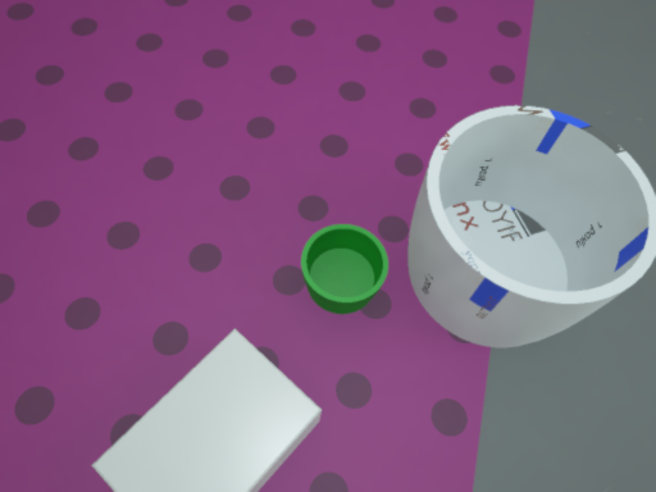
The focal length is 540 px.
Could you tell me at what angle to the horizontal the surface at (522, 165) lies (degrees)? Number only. 87
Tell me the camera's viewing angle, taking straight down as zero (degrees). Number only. 28
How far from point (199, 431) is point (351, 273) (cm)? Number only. 9.9
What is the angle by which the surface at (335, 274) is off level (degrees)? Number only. 0
